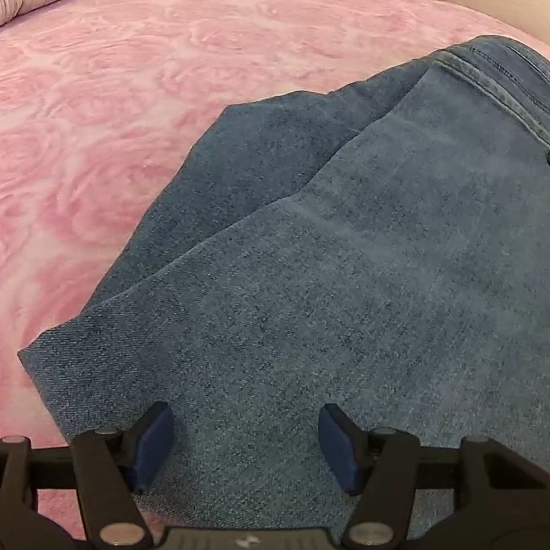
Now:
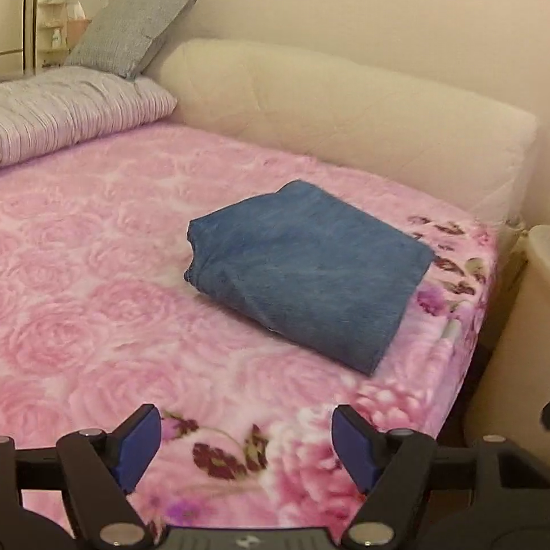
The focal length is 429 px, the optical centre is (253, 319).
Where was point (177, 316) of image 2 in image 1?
hidden
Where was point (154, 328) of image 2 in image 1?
hidden
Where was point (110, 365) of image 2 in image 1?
hidden
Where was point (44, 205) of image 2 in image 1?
[86, 35]
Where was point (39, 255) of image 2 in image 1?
[89, 85]
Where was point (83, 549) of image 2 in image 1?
on the gripper
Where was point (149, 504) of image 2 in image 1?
hidden
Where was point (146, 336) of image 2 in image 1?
hidden
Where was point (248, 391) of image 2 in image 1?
hidden
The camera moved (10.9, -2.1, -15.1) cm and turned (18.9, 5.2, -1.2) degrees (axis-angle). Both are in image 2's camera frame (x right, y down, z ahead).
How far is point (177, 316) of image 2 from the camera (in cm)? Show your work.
Match in image 1: hidden, so can't triangulate
Depth by eye ≈ 47.8 cm
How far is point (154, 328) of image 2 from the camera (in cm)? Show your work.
Match in image 1: hidden, so can't triangulate
Depth by eye ≈ 45.7 cm
